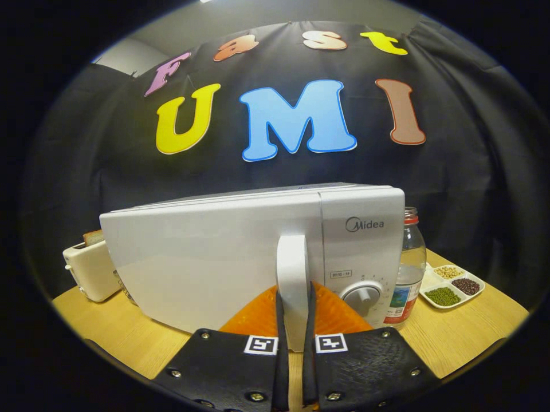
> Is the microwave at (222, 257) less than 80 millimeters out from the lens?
no
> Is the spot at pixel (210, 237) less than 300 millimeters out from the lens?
yes
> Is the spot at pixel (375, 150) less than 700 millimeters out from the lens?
yes
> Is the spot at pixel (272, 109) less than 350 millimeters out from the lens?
no
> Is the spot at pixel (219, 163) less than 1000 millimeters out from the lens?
yes
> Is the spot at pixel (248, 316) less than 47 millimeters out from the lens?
no
